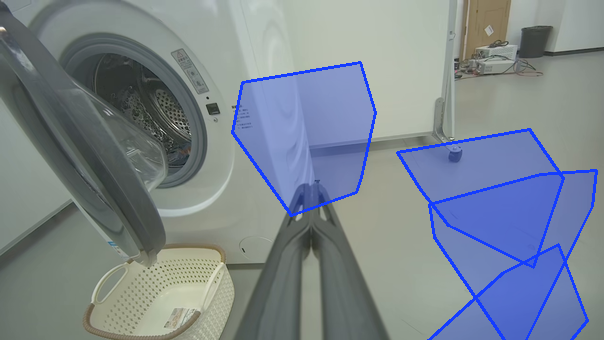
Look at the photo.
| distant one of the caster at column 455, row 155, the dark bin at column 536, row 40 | dark bin |
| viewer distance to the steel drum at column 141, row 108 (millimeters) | 679 |
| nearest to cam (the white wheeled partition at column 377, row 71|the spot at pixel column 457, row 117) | white wheeled partition at column 377, row 71 |
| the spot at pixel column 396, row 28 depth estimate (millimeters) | 859 |
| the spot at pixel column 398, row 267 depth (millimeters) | 618 |
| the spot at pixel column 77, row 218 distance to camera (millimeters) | 1131 |
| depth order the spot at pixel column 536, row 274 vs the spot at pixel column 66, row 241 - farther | spot at pixel column 66, row 241 |
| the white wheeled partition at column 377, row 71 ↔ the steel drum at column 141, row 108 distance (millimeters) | 860 |
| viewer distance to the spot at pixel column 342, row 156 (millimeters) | 1202 |
